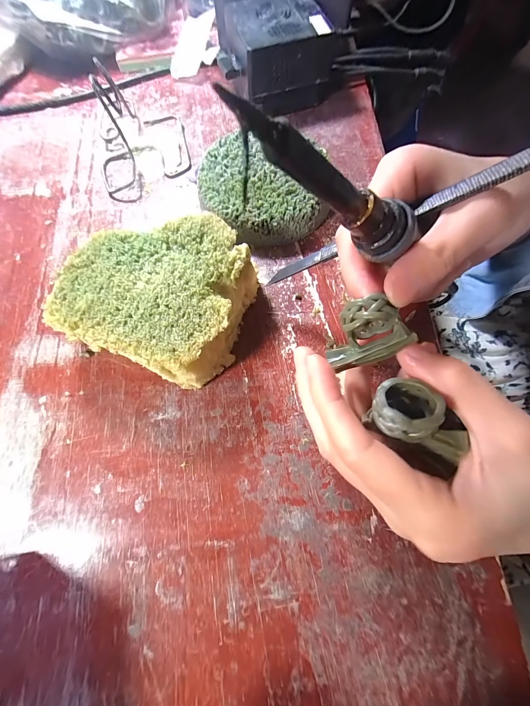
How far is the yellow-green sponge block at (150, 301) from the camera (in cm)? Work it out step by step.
Endpoints: (53, 283), (234, 359)
Real size ≈ 12.4 cm
Size in pixels = √((234 - 53)² + (359 - 283)²) = 196 px
Focal length ≈ 260 px
Depth = focal length · real size / size in pixels = 260 · 12.4 / 196 = 16.4 cm
